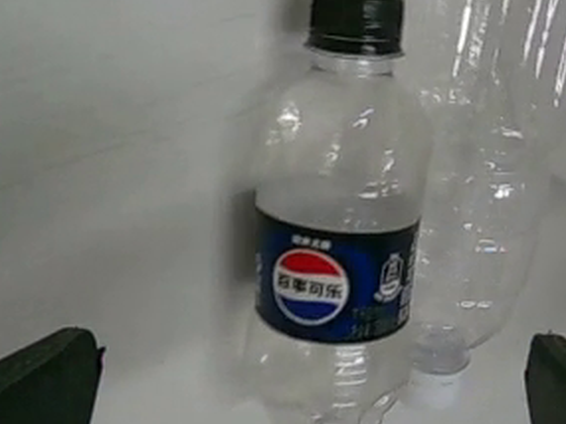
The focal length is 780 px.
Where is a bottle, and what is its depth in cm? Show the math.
Location: (343, 153)
Edge pixels: (256, 207), (418, 222)
Span in the image = √((418 - 256)² + (222 - 207)²) = 163 px
Physical span ≈ 5.4 cm
Distance from the camera = focal length × physical span / span in the image = 780 × 5.4 / 163 = 25.8 cm
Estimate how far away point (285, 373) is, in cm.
27.9
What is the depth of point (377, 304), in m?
0.262
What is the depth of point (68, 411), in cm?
13.7
